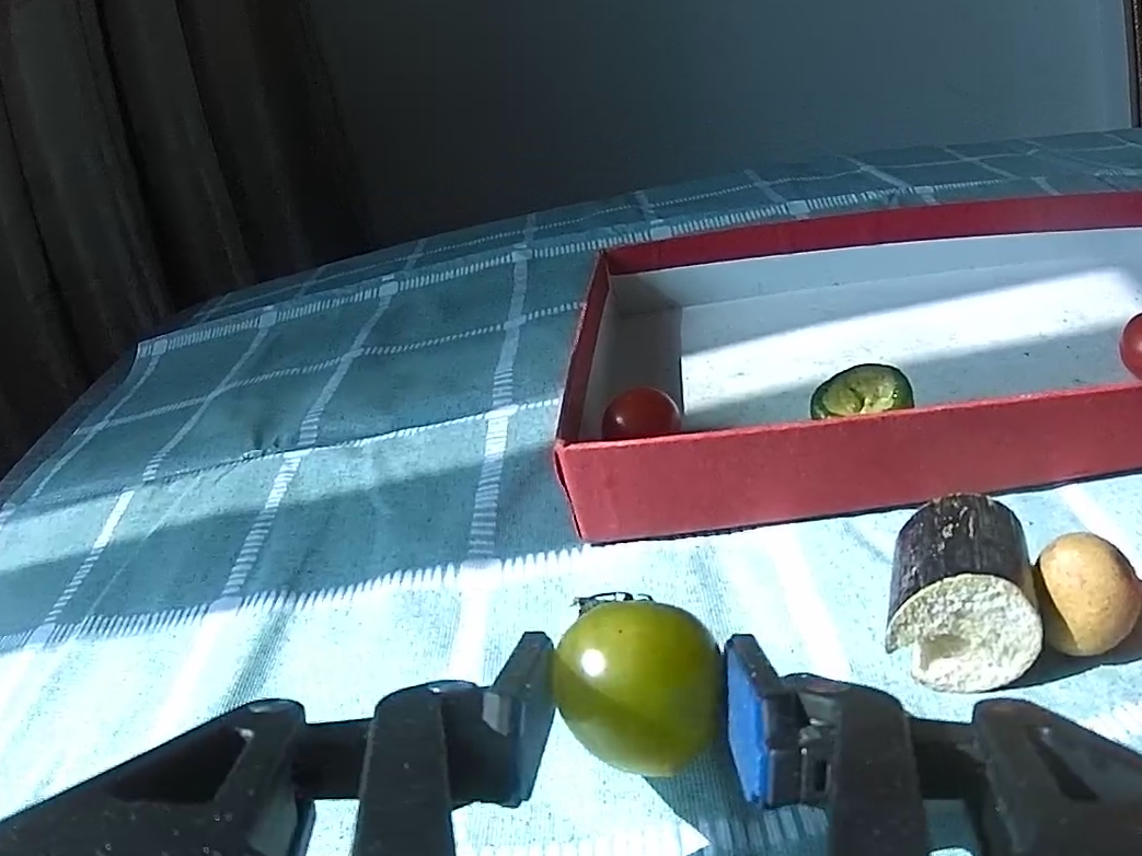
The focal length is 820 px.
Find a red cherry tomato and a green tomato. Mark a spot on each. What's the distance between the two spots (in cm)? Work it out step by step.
Red cherry tomato: at (643, 413), depth ≈ 26.2 cm
Green tomato: at (637, 674), depth ≈ 13.6 cm
Offset across the image ≈ 5.0 cm
Depth offset = 26.2 - 13.6 = 12.6 cm
Distance = √(offset across the image² + depth offset²) = √(5.0² + 12.6²) = 13.6 cm
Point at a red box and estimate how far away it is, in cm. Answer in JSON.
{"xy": [995, 323], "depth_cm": 32.4}
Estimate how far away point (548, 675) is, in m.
0.136
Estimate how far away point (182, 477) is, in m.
0.330
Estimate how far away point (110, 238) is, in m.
0.715
